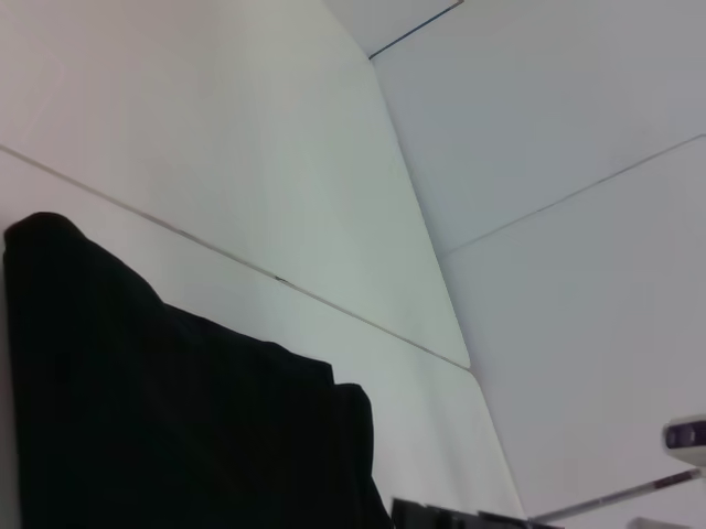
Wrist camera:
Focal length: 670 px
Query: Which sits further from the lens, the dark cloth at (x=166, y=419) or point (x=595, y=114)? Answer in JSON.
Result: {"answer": "point (x=595, y=114)"}
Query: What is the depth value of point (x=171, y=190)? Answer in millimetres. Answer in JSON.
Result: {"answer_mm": 445}
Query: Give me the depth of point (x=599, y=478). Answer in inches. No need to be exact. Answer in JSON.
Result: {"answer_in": 31}
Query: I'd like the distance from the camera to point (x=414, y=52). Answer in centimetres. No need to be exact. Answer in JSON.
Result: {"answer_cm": 109}
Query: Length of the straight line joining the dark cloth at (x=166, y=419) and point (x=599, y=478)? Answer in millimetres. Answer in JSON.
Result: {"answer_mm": 613}
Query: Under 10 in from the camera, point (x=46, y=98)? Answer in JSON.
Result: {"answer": false}
